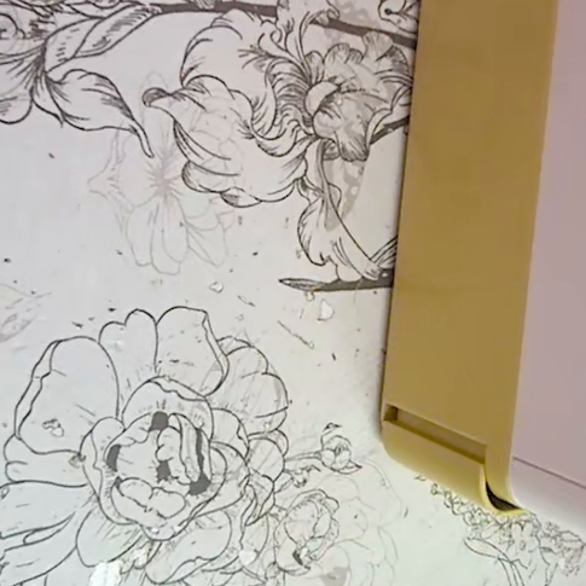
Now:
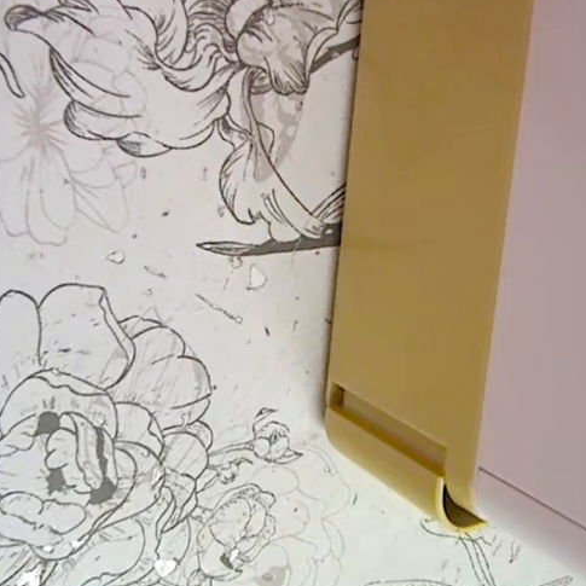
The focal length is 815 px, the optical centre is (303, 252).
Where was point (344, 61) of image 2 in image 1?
[397, 135]
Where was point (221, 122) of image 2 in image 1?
[300, 182]
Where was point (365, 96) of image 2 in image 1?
[413, 163]
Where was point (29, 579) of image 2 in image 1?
[139, 555]
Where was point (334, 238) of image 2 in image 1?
[388, 280]
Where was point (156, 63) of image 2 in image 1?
[251, 133]
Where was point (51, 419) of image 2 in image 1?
[162, 418]
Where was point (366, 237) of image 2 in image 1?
[414, 280]
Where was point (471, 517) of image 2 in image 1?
[509, 505]
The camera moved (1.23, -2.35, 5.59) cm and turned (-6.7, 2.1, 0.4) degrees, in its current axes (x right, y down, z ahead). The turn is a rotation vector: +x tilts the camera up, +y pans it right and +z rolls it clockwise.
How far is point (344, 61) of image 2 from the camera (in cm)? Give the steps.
In image 1: (397, 135)
Lens distortion: small, but non-square pixels can throw off triangulation
Estimated depth ≈ 26.5 cm
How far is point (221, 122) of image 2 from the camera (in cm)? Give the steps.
In image 1: (300, 182)
Lens distortion: small, but non-square pixels can throw off triangulation
Estimated depth ≈ 24.6 cm
